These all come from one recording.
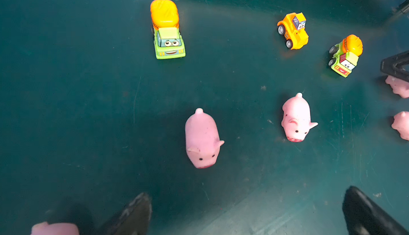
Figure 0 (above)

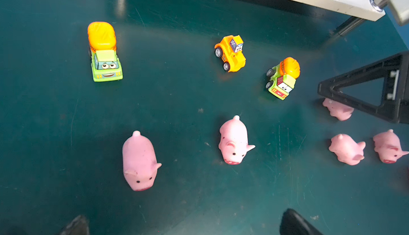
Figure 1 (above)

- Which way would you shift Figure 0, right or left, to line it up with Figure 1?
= left
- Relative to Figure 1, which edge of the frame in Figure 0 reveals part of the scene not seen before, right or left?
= left
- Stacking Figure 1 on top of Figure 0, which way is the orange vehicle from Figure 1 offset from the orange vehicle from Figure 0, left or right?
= left
